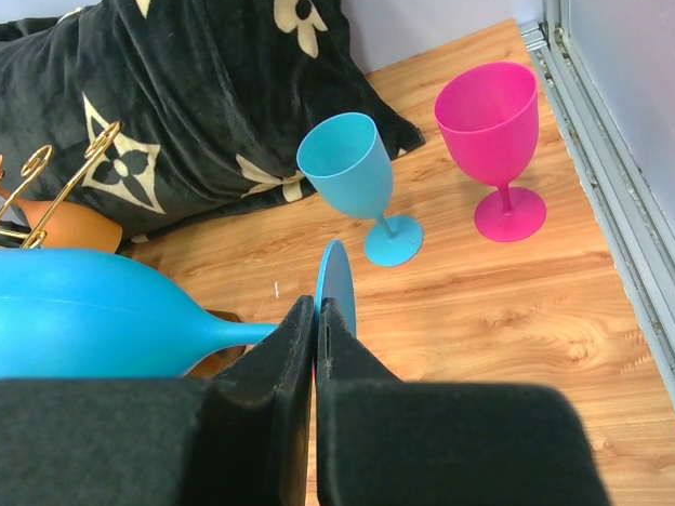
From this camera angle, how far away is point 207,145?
52.0 cm

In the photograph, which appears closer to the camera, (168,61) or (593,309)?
(593,309)

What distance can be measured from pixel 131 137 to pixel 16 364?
0.447 metres

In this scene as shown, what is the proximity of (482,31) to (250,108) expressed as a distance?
41.3 cm

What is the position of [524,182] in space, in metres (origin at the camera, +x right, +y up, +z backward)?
(0.214, 0.081, -0.480)

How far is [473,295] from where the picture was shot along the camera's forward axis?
434 mm

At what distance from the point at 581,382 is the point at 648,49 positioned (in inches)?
12.32

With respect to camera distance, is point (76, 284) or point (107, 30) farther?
point (107, 30)

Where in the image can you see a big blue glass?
[101, 311]

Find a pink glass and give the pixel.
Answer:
(492,112)

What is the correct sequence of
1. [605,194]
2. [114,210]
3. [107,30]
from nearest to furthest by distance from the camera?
[605,194] → [107,30] → [114,210]

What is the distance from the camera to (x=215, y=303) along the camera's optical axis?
0.591 metres

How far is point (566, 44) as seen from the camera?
2.059 ft

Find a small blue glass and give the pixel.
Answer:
[346,161]

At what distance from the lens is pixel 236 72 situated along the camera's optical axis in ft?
1.586

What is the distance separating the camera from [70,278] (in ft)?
0.531

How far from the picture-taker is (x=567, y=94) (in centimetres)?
54.9

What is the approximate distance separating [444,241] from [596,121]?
0.909ft

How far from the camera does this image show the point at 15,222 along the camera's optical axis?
55.3 centimetres

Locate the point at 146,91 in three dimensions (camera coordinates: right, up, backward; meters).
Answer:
(-0.225, 0.190, -0.490)
